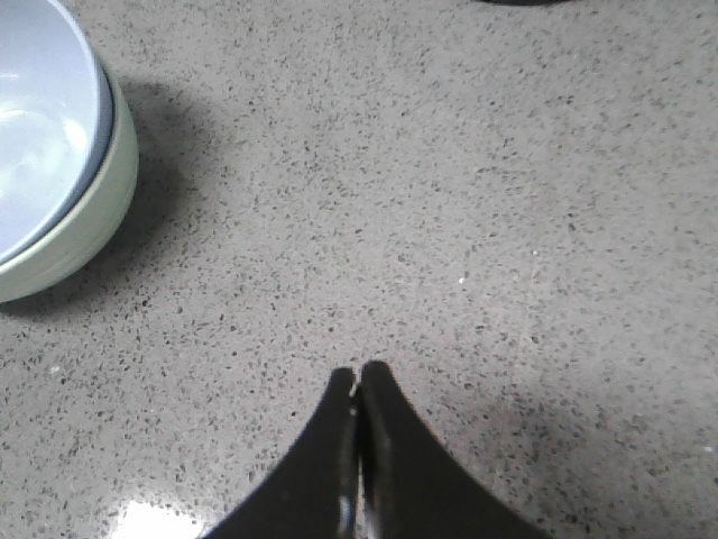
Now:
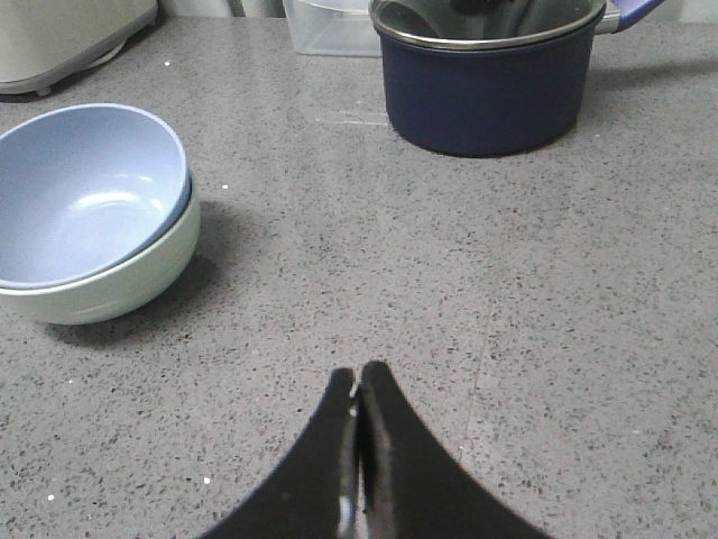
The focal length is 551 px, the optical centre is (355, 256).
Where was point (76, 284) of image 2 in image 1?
out of view
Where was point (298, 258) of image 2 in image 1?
[278, 182]
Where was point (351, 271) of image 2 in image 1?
[349, 203]
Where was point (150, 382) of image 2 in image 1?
[107, 370]
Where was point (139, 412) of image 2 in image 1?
[99, 413]
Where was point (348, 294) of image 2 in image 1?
[346, 241]
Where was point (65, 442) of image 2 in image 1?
[17, 453]
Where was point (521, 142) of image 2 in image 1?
out of view
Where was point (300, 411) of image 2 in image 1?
[294, 415]
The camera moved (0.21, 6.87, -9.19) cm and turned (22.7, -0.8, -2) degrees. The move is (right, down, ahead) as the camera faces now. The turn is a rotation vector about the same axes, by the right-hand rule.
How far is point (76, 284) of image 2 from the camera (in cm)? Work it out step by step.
In image 1: out of view, so can't triangulate
Depth by eye ≈ 28.0 cm
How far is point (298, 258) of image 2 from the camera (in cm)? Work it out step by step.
In image 1: (278, 182)
Lens distortion: small
Without the rotation = (278, 182) rotated by (-22.7, 0.8, 2) degrees = (283, 401)
Parallax in y = 401 - 258 = 143 px
Pixels from centre = 401 - 256 = 145 px
Depth = (focal length · move down - pixels from centre · move ahead) / parallax = (551 · 6.87 - 145 · (-9.19)) / 143 = (3785.37 - (-1332.55)) / 143 = 5117.92 / 143 = 35.8 cm
